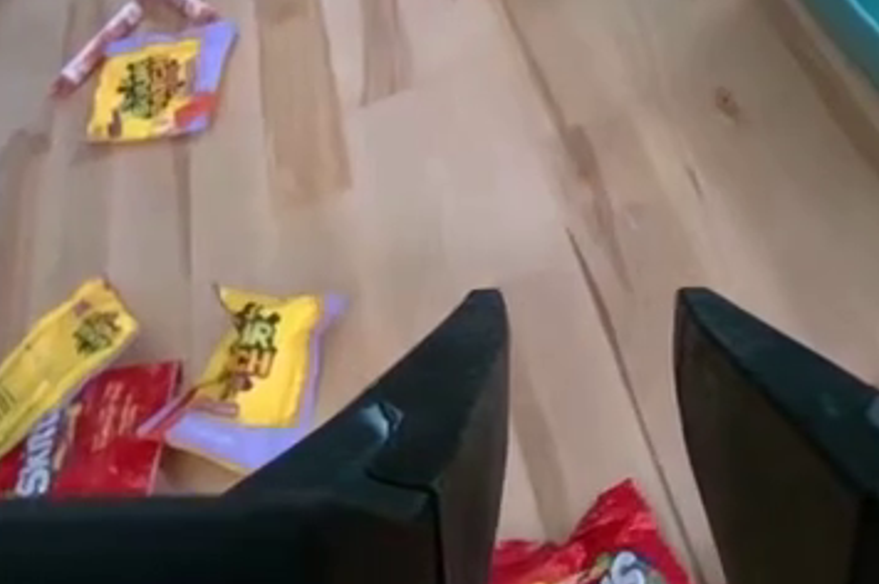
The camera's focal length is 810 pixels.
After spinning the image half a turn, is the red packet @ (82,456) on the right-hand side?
yes
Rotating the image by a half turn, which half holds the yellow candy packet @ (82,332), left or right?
right
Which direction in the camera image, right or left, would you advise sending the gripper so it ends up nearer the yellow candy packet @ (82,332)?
left
